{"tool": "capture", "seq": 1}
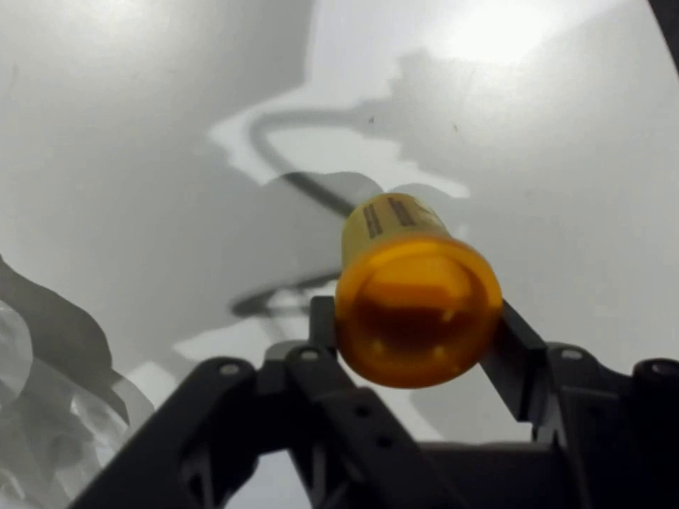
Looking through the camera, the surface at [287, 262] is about 24.1 cm away.
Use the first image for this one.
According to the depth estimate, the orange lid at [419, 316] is 15.9 cm from the camera.
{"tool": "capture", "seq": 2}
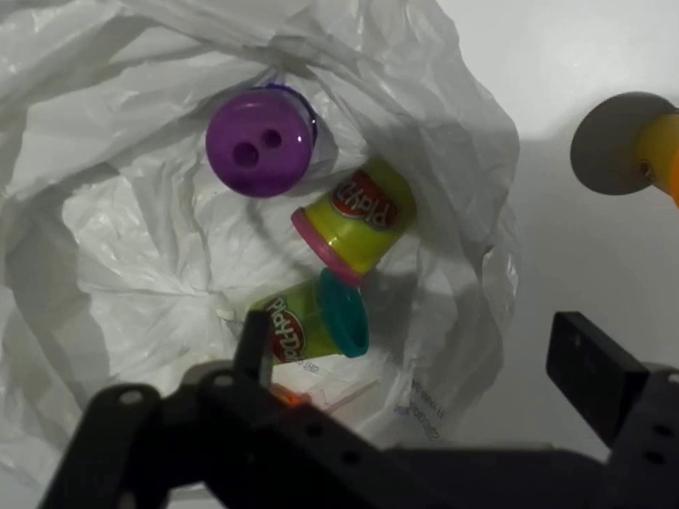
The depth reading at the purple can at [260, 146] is 21.7 cm.
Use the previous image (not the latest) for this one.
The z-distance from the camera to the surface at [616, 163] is 23.2 cm.
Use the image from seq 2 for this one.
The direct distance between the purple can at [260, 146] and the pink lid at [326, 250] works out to 5.8 cm.
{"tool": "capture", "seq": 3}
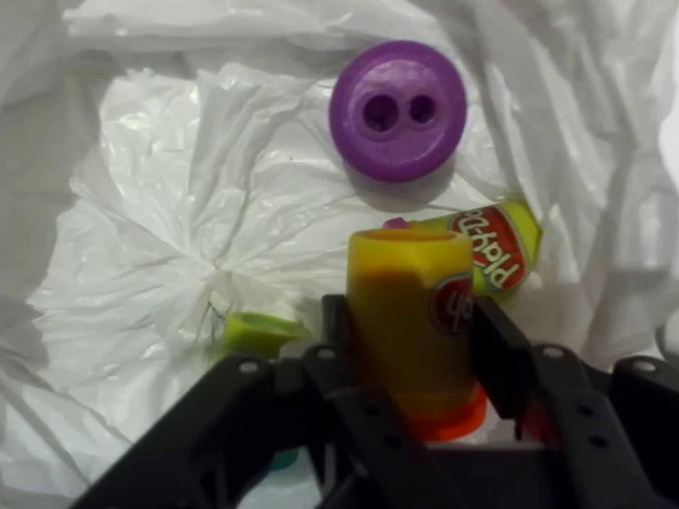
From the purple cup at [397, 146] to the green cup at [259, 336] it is 9.3 cm.
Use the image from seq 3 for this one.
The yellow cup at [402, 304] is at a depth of 14.7 cm.
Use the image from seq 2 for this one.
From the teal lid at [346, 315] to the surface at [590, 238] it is 14.4 cm.
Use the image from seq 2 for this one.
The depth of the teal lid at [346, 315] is 26.0 cm.
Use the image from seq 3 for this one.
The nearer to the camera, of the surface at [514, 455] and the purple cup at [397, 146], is the surface at [514, 455].
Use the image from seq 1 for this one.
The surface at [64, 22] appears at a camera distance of 19.9 cm.
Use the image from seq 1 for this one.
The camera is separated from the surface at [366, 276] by 15.1 cm.
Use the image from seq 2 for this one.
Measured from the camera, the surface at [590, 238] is 29.2 cm away.
